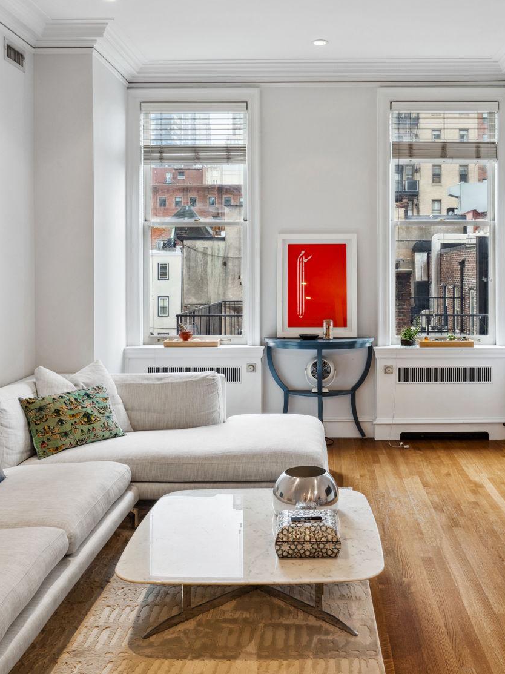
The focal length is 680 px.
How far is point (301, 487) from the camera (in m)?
2.88
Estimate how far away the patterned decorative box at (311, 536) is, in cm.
247.1
